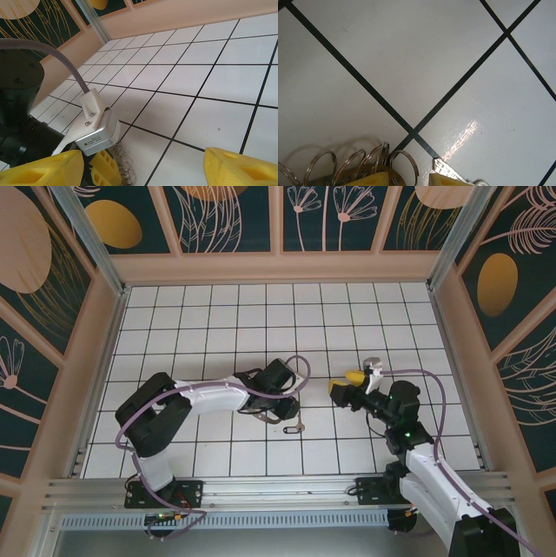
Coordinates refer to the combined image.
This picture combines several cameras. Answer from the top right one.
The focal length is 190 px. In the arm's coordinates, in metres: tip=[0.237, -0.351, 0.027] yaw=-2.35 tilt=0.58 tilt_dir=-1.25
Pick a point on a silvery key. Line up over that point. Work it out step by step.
Silvery key: pixel (445, 168)
Going straight down, the gripper lands at: (399, 172)
Error right in the picture ~ 0.030 m
Error up in the picture ~ 0.001 m
Picture right, in the arm's axes = (cos(yaw), sin(yaw)) = (cos(-2.35), sin(-2.35)) = (-0.703, -0.711)
Picture up, in the arm's axes = (-sin(yaw), cos(yaw)) = (0.711, -0.703)
Move = error right * picture right + error up * picture up = 0.030 * (-0.703, -0.711) + 0.001 * (0.711, -0.703) = (-0.020, -0.022) m
Target = tip + move = (0.237, -0.351) + (-0.020, -0.022) = (0.217, -0.373) m
Distance to move = sqrt((-0.020)**2 + (-0.022)**2) = 0.030 m
Already lined up (within 0.02 m)? 0.030 >= 0.02, so no
